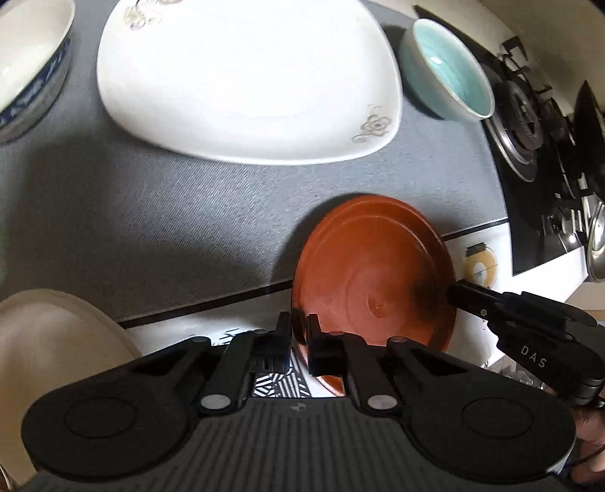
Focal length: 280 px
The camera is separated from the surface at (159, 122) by 12.4 cm.
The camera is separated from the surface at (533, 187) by 33.2 cm.
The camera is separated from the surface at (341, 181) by 18.8 cm.
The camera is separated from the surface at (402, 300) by 19.2 cm.
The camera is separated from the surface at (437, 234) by 20.1 cm.
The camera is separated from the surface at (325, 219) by 17.2 cm.
